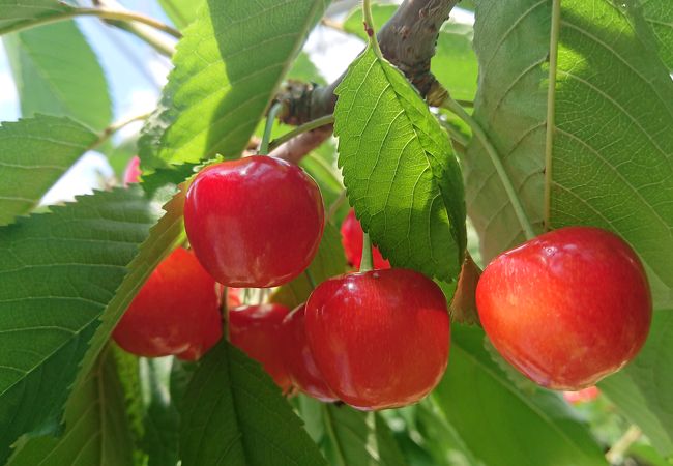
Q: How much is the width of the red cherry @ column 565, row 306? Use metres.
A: 0.024
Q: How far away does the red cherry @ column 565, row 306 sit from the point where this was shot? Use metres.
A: 0.147
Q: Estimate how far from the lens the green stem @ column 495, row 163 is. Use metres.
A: 0.174
